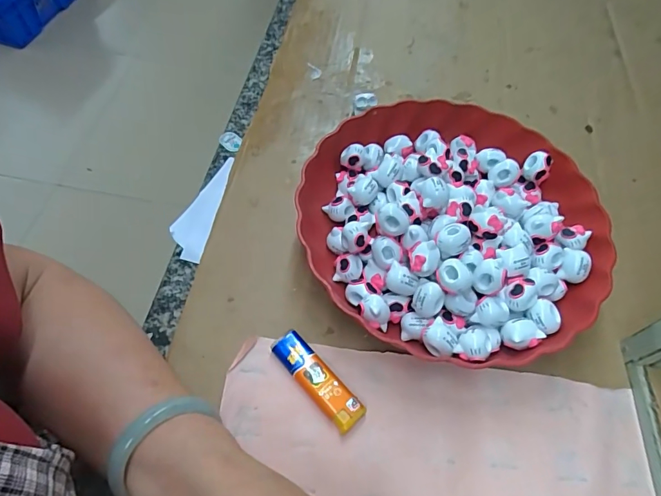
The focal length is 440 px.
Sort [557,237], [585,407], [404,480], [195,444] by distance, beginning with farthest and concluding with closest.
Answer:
[557,237] > [585,407] > [404,480] > [195,444]

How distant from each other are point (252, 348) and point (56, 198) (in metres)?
1.333

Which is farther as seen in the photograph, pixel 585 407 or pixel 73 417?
pixel 585 407

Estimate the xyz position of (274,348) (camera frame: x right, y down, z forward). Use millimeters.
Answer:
(-41, 73, 324)

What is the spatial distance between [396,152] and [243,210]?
0.492ft

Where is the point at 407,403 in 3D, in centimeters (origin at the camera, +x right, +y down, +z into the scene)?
(5.4, 11.0, 31.4)

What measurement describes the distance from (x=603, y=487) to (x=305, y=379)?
21.1 centimetres

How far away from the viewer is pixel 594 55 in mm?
536

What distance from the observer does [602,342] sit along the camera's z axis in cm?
35.8

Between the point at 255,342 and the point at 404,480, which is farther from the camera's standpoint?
the point at 255,342

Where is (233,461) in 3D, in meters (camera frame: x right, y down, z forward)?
(-0.052, 0.115, 0.238)

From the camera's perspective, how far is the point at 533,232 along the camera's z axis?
34.3 centimetres

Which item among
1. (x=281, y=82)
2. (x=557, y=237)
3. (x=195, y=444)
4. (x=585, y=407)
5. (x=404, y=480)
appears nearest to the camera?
(x=195, y=444)

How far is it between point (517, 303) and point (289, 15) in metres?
0.463

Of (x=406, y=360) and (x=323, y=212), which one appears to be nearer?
(x=406, y=360)

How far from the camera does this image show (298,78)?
0.490 meters

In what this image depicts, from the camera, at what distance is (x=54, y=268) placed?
12.64 inches

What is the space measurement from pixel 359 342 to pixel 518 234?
0.148 metres

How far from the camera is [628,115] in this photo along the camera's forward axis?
1.626 feet

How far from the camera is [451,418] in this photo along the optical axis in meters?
0.312

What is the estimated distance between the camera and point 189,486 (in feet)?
0.758

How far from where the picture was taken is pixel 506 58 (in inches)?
20.40

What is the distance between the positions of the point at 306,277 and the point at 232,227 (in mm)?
85
